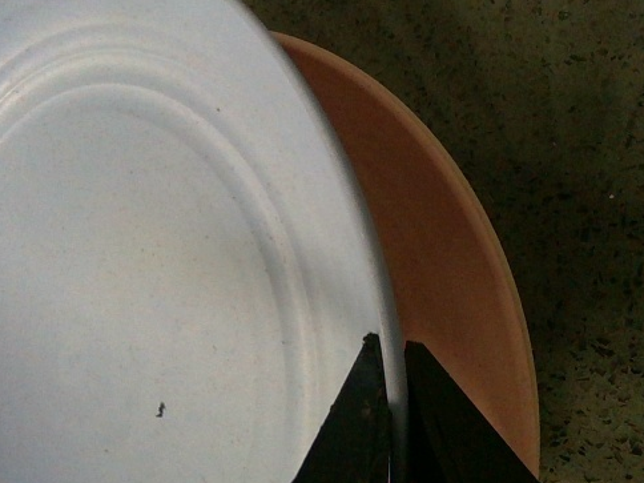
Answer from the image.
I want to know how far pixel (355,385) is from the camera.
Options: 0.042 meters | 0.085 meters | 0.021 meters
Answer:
0.085 meters
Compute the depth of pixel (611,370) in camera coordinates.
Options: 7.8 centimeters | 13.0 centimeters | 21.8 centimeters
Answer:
13.0 centimeters
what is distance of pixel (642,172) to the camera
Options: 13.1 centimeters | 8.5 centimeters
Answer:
13.1 centimeters
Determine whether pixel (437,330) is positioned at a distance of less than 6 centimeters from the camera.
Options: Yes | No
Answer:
No
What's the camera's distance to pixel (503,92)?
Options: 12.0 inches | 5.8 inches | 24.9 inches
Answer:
5.8 inches
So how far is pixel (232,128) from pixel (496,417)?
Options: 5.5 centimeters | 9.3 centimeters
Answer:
9.3 centimeters
